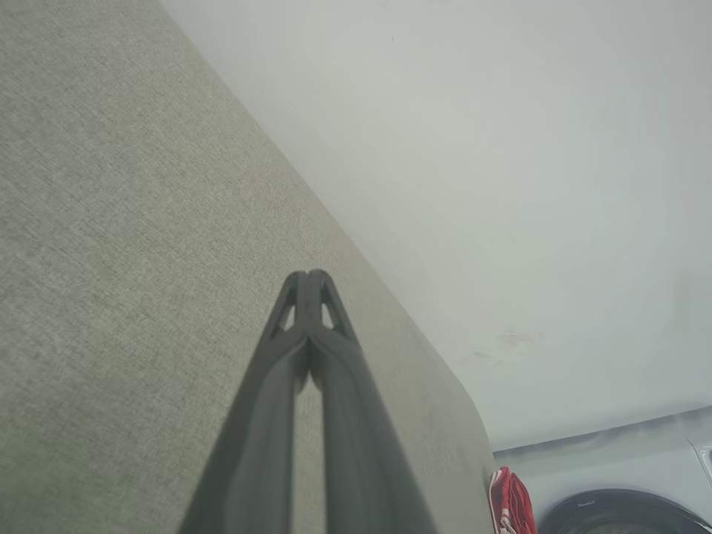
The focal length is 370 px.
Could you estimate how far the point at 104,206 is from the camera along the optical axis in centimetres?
17.6

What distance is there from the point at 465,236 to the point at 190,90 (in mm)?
577

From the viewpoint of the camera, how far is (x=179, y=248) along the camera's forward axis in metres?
0.207

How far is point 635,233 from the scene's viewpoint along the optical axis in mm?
709

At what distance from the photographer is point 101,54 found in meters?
0.212

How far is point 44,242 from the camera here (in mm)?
145

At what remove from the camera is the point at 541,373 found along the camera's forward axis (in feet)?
3.209

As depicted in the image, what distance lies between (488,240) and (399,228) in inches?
6.96

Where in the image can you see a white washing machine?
(653,483)

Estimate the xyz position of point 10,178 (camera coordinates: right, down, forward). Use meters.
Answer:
(-0.152, -0.039, 0.142)

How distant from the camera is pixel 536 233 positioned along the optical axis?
28.35 inches

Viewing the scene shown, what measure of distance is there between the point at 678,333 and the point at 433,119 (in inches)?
30.61

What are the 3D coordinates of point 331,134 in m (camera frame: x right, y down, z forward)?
(-0.043, -0.229, 0.618)

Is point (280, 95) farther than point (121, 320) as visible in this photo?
Yes

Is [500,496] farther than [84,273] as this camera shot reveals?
Yes

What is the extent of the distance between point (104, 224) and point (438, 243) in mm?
645

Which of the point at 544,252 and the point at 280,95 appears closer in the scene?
the point at 280,95

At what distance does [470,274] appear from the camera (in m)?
0.791
